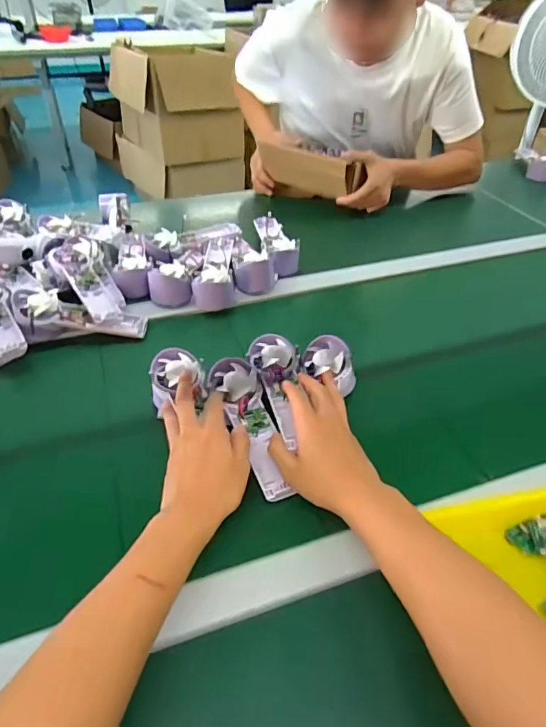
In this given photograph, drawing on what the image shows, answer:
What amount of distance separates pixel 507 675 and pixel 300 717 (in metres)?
0.283

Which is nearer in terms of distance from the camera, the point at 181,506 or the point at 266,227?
the point at 181,506

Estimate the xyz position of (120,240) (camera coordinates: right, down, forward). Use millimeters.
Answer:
(-255, -205, 778)

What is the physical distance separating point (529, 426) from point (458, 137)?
63.3 cm

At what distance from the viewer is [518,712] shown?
0.243 metres

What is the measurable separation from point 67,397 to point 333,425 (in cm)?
37.2

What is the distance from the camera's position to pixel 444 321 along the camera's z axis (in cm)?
101.6

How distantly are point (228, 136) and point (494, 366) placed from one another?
5.550ft

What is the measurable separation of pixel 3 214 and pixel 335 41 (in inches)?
27.29

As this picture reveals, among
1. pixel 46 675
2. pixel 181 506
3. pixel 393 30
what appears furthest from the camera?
pixel 393 30

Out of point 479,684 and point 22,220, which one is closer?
point 479,684

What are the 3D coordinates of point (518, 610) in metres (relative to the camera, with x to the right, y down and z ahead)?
(0.145, 0.146, 0.275)

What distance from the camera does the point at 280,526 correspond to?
1.498 ft

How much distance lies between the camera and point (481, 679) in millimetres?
268

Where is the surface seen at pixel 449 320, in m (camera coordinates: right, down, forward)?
(0.383, -0.093, 1.010)

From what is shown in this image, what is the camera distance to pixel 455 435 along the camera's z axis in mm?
933

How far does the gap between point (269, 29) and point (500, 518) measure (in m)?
1.008

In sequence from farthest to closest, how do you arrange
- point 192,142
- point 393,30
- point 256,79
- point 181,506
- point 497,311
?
point 192,142 → point 256,79 → point 497,311 → point 393,30 → point 181,506

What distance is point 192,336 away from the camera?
28.30 inches

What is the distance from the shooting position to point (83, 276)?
2.255ft

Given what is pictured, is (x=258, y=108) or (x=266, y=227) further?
(x=258, y=108)

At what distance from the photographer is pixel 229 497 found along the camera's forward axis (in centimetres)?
42.5

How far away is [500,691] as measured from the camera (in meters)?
0.256
